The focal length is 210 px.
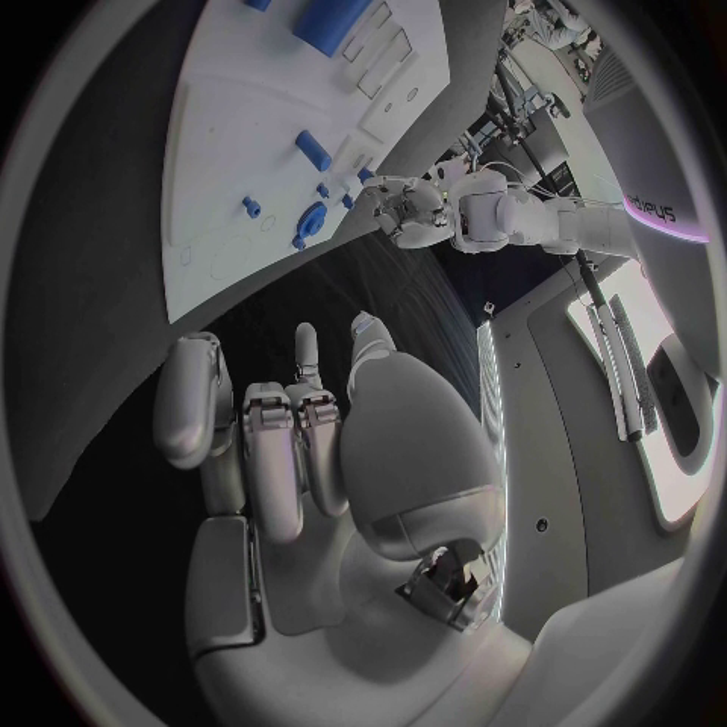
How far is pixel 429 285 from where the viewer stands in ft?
6.76

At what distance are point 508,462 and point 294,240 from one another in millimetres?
1790

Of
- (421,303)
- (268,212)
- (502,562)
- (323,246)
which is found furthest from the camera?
(421,303)

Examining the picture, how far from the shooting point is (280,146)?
5.40 inches

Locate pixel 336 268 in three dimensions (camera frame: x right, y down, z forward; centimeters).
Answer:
(-10.7, -37.8, 97.6)

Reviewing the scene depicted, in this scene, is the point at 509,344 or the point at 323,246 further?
the point at 509,344

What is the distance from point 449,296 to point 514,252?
3.938 feet

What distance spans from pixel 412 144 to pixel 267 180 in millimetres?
402

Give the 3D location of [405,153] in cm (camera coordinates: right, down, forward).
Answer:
(11.1, -39.9, 38.1)

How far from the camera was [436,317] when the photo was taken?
6.040 ft

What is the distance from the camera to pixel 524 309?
86.80 inches

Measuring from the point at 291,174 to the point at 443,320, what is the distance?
199.6cm

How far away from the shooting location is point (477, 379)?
2126mm

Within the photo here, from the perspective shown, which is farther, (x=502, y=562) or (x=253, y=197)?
(x=502, y=562)

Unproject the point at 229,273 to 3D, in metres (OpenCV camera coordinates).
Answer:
(-0.178, -0.099, 0.239)

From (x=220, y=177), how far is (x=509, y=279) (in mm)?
3403

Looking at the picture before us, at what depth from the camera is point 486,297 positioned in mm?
2679

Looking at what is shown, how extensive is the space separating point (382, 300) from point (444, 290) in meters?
1.63

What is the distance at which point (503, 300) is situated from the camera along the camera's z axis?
257.9cm

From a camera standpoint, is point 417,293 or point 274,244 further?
point 417,293

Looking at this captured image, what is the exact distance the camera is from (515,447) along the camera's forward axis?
4.251ft

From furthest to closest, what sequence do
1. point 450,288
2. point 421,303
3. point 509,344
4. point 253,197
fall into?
1. point 450,288
2. point 509,344
3. point 421,303
4. point 253,197

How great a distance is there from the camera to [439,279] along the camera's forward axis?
2.45 m
